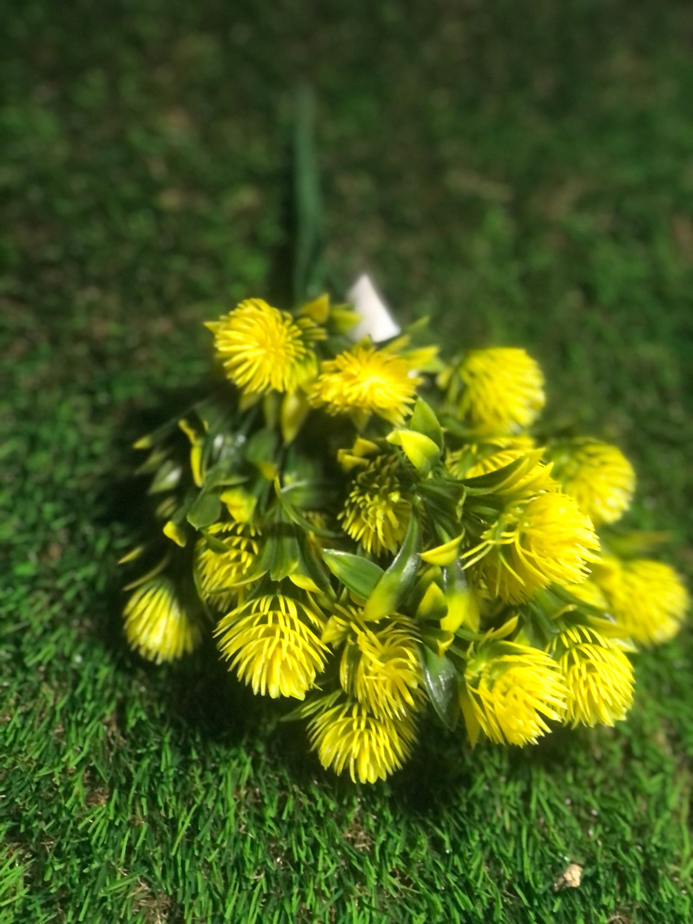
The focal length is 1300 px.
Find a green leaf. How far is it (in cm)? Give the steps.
Pixel: (395, 577)
Edge pixels: (375, 618), (417, 520)
Size in the image = sqrt((417 - 375)^2 + (618 - 520)^2) = 107 px
Actual size: about 3.1 cm
Depth = focal length * actual size / size in the image = 1300 * 3.1 / 107 = 37.7 cm
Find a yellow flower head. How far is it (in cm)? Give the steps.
Pixel: (539, 548)
Edge pixels: (484, 582), (588, 518)
Size in the image = sqrt((588 - 484)^2 + (582 - 518)^2) = 122 px
Actual size: about 3.5 cm
Depth = focal length * actual size / size in the image = 1300 * 3.5 / 122 = 37.3 cm
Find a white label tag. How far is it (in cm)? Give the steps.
Pixel: (370, 312)
Edge pixels: (357, 279), (382, 339)
Size in the image = sqrt((382 - 357)^2 + (339 - 279)^2) = 65 px
Actual size: about 2.4 cm
Depth = focal length * actual size / size in the image = 1300 * 2.4 / 65 = 48.0 cm
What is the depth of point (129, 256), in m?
0.56
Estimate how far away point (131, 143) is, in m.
0.59
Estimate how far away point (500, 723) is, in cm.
36.9
